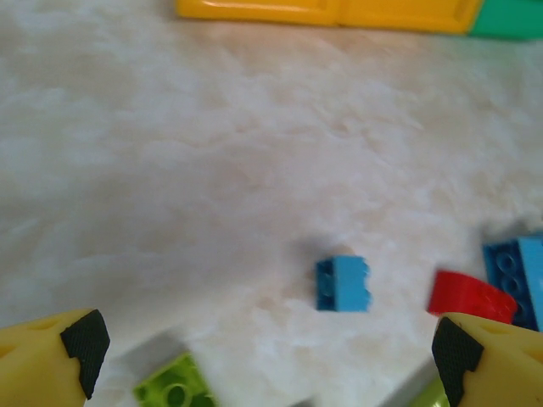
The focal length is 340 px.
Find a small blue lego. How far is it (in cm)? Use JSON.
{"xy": [342, 292], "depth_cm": 18.7}
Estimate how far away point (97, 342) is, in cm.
9.1
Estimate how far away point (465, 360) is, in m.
0.080
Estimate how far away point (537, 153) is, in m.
0.298
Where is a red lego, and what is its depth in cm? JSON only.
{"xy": [459, 292], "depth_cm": 22.2}
